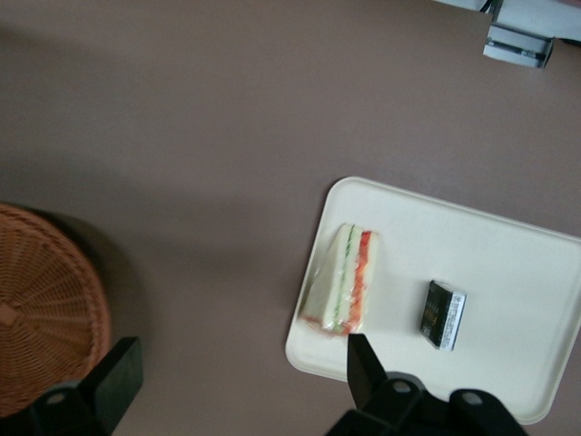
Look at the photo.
How far back from the lens is the spot at pixel (549,377), in cm? Answer in JSON.
=> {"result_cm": 48}
Is a sandwich visible? Answer in JSON.
=> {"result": true}
distance camera the spot at pixel (400,102)
In cm, please. Answer in JSON.
=> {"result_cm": 44}
